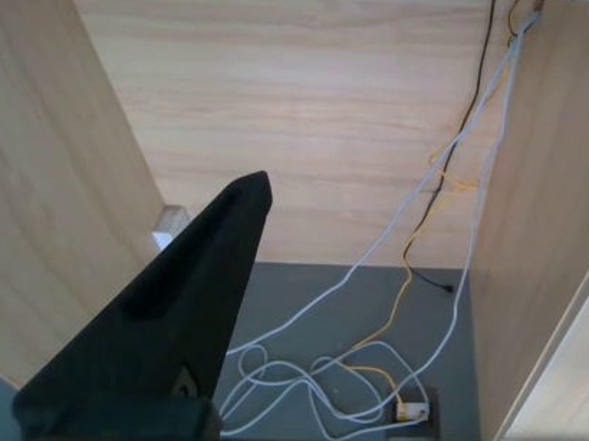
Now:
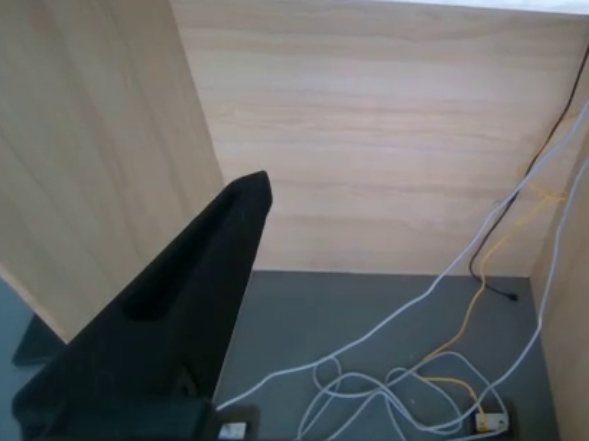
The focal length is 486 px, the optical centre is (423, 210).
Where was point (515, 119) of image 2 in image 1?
[427, 108]
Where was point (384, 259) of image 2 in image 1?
[319, 249]
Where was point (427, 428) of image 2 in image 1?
[345, 416]
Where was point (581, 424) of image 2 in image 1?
[492, 412]
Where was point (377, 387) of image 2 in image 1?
[300, 375]
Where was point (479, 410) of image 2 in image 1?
[397, 399]
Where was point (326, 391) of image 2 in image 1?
[249, 379]
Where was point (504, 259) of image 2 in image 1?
[434, 250]
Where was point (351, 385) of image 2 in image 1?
[275, 373]
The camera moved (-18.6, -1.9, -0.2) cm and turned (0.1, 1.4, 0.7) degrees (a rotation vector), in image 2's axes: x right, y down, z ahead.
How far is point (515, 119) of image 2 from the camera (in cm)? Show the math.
Same point in image 1: (427, 108)
Lens distortion: small
Without the rotation = (427, 108) rotated by (-0.1, -1.4, -0.7) degrees = (414, 109)
Disparity in x = 414 - 515 = -101 px
Pixels from centre = 414 - 423 = -9 px
Depth = (focal length · move right - pixels from centre · move ahead) / disparity = (486 · (-18.6) - (-9) · (-0.2)) / (-101) = (-9039.6 - 1.8) / (-101) = -9041.4 / (-101) = 89.5 cm
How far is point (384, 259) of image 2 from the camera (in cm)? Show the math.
Same point in image 1: (319, 249)
Lens distortion: small
Without the rotation = (319, 249) rotated by (-0.1, -1.4, -0.7) degrees = (307, 251)
Disparity in x = 307 - 384 = -77 px
Pixels from centre = 307 - 423 = -116 px
Depth = (focal length · move right - pixels from centre · move ahead) / disparity = (486 · (-18.6) - (-116) · (-0.2)) / (-77) = (-9039.6 - 23.2) / (-77) = -9062.8 / (-77) = 117.7 cm
